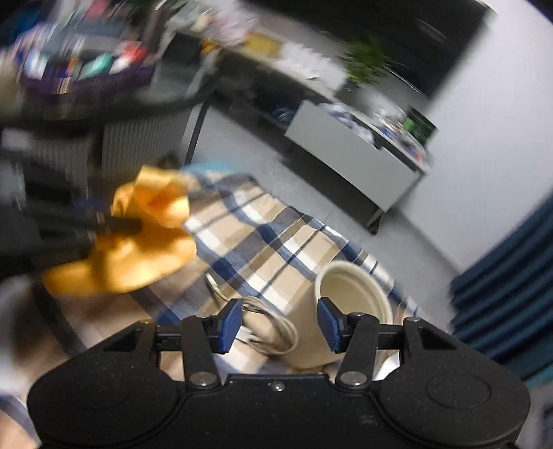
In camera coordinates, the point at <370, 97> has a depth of 1220 millimetres.
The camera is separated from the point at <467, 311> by 1070 millimetres.
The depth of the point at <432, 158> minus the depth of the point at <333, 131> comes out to 221 millimetres.
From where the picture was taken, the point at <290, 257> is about 360 millimetres away.
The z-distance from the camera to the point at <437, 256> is 1513 millimetres.
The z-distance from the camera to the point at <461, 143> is 1111 millimetres.
